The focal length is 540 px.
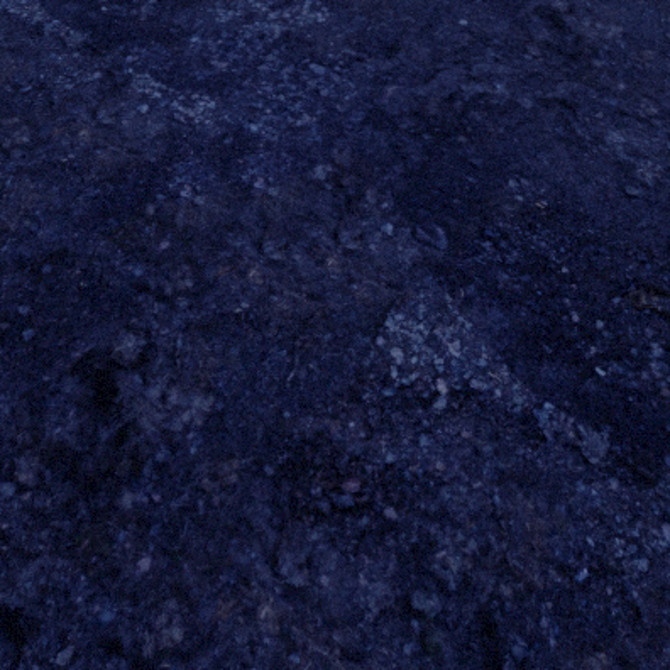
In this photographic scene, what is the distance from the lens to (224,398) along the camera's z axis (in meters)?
2.08

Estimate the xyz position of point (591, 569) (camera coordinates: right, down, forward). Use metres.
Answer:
(0.86, 0.78, 1.89)

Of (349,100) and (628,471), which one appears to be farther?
(349,100)

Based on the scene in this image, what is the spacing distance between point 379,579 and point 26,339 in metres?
1.60

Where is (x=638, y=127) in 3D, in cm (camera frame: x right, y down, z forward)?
(164, -113, 284)

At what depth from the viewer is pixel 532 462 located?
203cm

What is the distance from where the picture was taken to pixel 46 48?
2894 millimetres

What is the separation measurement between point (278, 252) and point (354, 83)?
3.94 ft

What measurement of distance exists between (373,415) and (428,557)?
1.68 ft

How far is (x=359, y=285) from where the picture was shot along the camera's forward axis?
2325 mm

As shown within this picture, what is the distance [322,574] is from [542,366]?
1.15 metres

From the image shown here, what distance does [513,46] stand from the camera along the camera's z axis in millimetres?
3097

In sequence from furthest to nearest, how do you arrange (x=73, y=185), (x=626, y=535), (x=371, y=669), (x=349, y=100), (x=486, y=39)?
(x=486, y=39)
(x=349, y=100)
(x=73, y=185)
(x=626, y=535)
(x=371, y=669)

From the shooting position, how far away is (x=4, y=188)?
8.06 feet

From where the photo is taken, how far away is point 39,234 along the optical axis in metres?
2.36

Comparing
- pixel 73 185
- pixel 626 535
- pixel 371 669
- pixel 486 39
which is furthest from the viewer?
pixel 486 39

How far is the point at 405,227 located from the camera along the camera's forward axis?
2471 mm

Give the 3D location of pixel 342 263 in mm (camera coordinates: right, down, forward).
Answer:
(34, -325, 2371)

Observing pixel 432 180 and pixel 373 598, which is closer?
pixel 373 598

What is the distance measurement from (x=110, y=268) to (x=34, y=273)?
12.2 inches

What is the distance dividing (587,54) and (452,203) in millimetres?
1509

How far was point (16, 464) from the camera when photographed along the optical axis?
194cm
